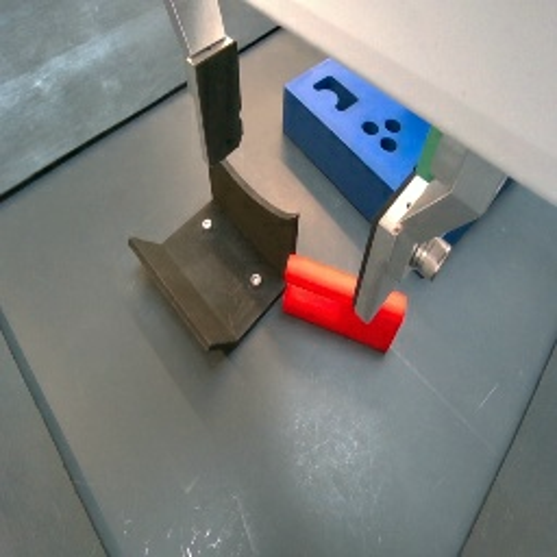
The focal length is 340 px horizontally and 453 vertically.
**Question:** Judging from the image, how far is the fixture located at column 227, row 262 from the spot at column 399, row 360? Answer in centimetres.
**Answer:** ~17.9 cm

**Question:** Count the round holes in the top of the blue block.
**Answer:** There are three round holes in the top of the blue block.

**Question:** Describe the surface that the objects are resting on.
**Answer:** A flat, scratched grey surface

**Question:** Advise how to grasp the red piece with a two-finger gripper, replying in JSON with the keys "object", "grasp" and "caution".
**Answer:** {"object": "red piece", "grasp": "close the fingers across its narrow width, near the middle of its length", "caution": "avoid bumping the neighbouring objects"}

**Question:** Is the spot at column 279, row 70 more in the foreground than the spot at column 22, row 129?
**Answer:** No

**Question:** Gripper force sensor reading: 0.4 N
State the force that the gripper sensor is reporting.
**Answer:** 0.4 N

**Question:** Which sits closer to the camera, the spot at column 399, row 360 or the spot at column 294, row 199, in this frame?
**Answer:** The spot at column 399, row 360

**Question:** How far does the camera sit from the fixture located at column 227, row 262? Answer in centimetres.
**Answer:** ~34.5 cm

